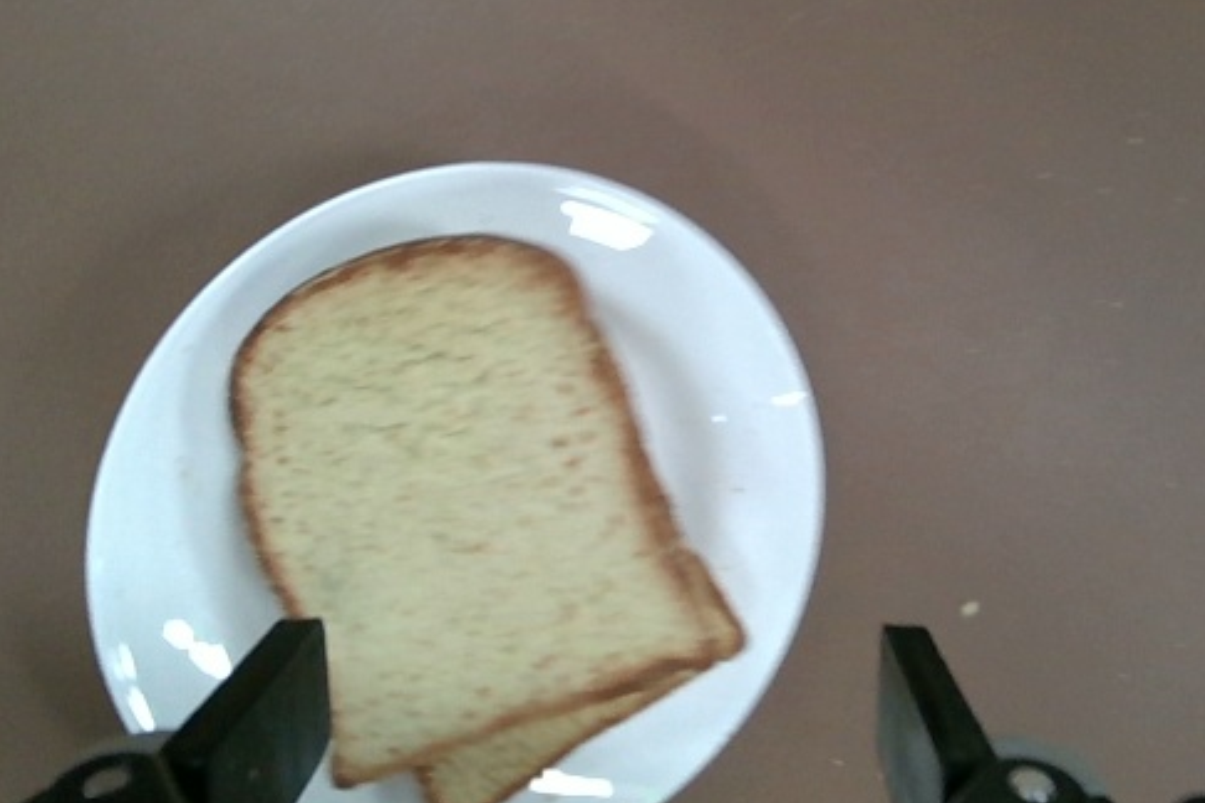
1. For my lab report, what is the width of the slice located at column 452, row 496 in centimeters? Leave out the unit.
12
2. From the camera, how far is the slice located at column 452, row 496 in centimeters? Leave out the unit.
28
